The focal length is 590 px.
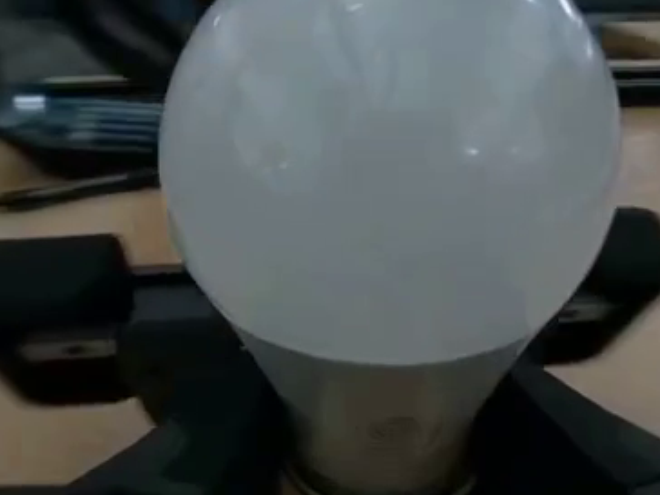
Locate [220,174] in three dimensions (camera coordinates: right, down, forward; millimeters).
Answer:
(-12, -8, 66)

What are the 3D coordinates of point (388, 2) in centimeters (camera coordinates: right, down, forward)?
(0.6, -2.7, 6.5)

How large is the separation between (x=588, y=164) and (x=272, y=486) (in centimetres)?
6.3

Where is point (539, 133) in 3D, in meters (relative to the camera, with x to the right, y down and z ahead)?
(0.023, -0.012, 0.065)

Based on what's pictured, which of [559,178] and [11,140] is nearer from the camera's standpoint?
[559,178]

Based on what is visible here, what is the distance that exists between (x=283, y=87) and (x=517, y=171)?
2.7 centimetres

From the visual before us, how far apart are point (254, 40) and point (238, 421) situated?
0.148 ft

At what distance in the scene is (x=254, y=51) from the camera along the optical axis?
66mm

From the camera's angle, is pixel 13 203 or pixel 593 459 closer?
pixel 593 459

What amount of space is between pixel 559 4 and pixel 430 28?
16mm

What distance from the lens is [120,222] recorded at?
0.351m

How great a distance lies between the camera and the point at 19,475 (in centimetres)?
19.1

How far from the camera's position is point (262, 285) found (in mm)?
66

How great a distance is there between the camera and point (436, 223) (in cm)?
6.3

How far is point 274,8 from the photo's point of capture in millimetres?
67

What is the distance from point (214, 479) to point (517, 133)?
0.048 meters

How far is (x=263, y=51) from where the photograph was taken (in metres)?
0.066

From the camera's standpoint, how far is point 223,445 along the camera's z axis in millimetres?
66

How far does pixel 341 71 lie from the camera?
64mm
